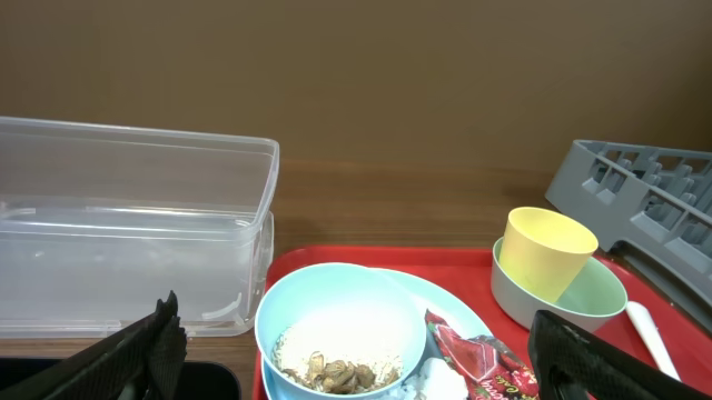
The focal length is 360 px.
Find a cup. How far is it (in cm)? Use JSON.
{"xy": [545, 228], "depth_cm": 35.1}
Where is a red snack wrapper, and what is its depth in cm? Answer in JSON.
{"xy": [501, 379], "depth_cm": 25.7}
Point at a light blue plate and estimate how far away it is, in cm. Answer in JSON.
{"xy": [434, 299], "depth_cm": 33.7}
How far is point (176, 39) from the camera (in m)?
0.50
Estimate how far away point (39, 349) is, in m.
0.26
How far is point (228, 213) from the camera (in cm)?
43.1
